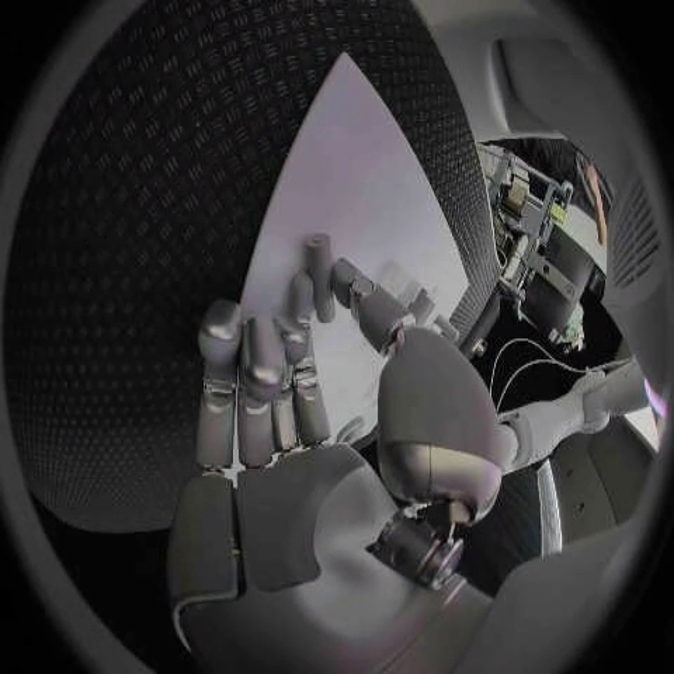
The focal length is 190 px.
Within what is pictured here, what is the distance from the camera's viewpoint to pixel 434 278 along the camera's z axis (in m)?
0.217

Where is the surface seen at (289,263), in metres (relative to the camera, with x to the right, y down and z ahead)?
(-0.026, -0.035, 0.109)

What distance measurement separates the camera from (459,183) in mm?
154

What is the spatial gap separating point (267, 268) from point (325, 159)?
0.194 ft

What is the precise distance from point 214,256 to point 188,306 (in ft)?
0.095

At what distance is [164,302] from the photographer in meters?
0.079

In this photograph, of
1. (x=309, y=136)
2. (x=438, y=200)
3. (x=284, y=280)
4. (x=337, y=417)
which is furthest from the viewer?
(x=337, y=417)

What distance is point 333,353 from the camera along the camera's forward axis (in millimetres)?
182

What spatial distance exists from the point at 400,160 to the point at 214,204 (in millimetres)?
122

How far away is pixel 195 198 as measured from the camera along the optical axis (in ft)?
0.216

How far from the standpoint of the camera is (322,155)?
8.3 centimetres

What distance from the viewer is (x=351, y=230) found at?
0.392 feet

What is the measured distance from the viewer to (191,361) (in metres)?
0.106

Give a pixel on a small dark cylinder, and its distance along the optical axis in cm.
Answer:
[319, 261], 11.1 cm

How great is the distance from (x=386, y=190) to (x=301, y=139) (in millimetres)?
69

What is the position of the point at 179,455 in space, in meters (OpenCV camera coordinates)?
(-0.158, 0.099, 0.140)

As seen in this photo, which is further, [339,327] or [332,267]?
[339,327]

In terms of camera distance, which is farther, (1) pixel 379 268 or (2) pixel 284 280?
(1) pixel 379 268
